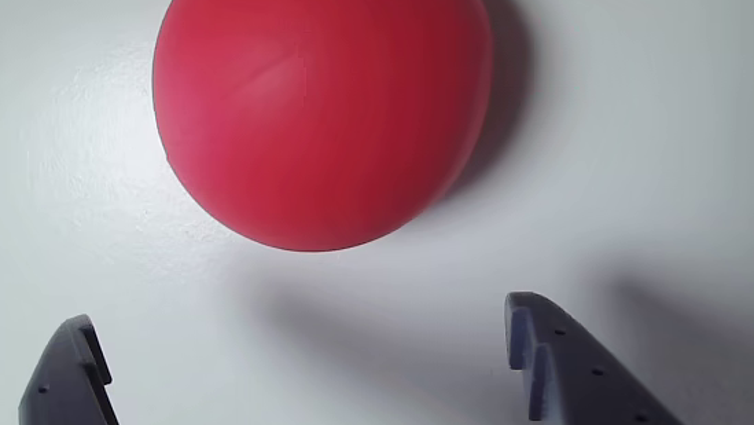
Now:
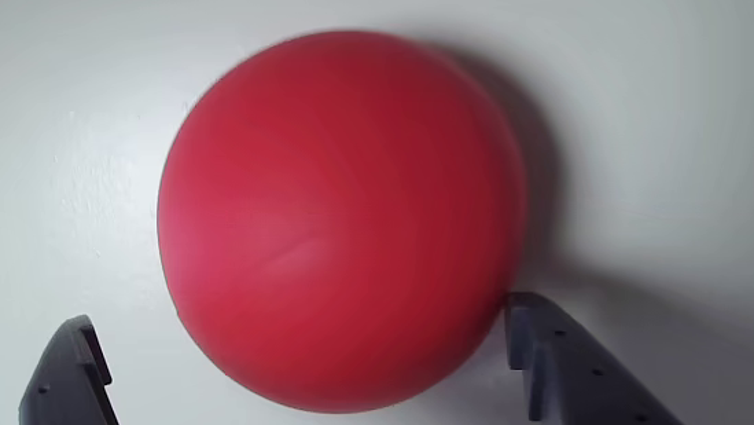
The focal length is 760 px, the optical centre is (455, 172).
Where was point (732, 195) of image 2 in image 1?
[693, 73]
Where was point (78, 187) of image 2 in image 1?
[82, 85]
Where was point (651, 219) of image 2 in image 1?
[615, 93]
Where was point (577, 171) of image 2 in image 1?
[543, 47]
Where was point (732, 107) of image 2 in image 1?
out of view
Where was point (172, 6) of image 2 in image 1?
out of view
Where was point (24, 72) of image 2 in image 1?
out of view
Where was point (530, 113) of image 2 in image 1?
out of view
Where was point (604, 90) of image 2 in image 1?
out of view
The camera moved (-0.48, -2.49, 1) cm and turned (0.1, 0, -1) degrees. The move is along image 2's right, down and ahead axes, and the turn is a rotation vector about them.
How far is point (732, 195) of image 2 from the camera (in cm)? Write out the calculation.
In image 1: (693, 73)
Lens distortion: too large to triangulate
Estimated depth: about 14.4 cm
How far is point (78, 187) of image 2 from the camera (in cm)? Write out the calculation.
In image 1: (82, 85)
Lens distortion: too large to triangulate
Estimated depth: about 14.6 cm
